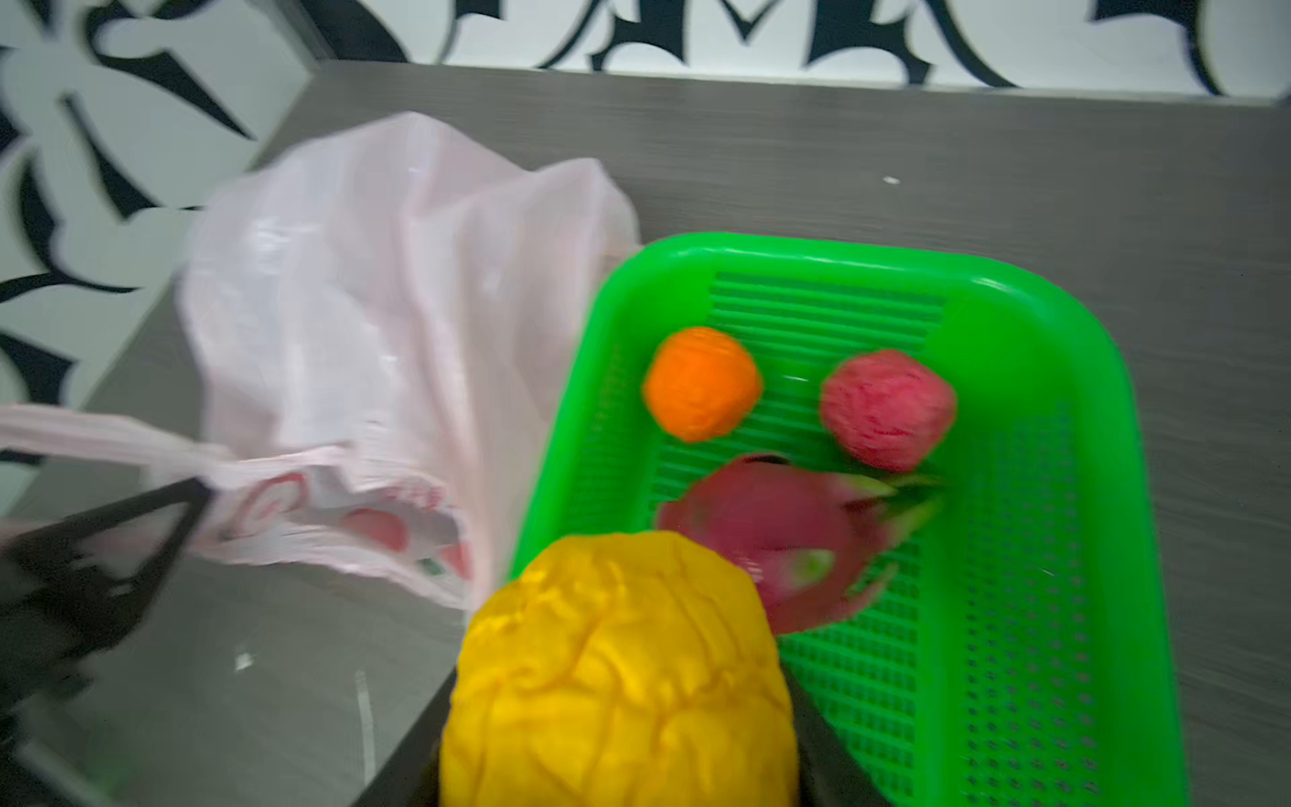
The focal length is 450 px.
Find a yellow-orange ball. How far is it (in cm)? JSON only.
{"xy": [701, 391], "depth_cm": 27.8}
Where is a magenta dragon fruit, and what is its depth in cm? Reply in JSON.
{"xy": [800, 525], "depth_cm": 22.0}
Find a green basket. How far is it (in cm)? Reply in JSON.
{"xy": [992, 690], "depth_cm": 22.7}
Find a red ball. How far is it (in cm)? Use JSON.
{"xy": [885, 399], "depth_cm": 26.1}
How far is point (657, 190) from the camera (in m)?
0.431
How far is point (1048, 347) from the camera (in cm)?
23.1
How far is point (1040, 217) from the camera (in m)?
0.349
